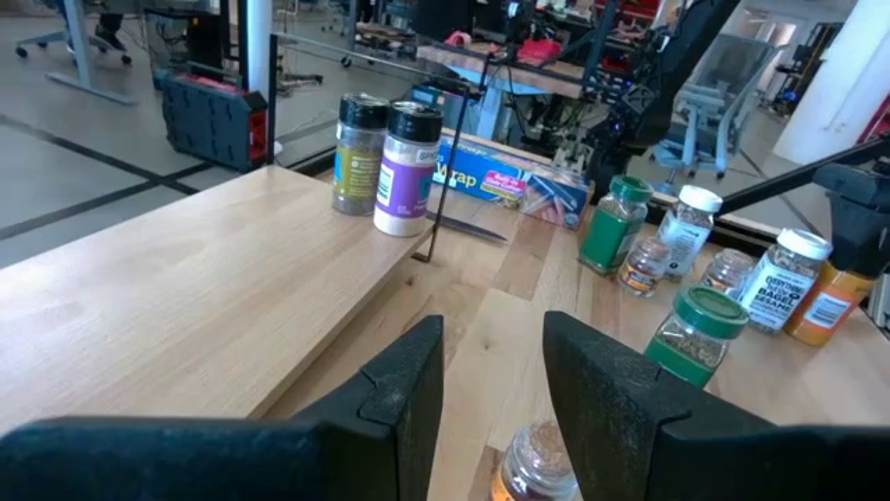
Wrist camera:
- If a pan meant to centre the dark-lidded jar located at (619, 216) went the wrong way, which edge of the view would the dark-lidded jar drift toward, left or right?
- Right
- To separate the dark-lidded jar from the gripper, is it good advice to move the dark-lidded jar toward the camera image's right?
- Yes
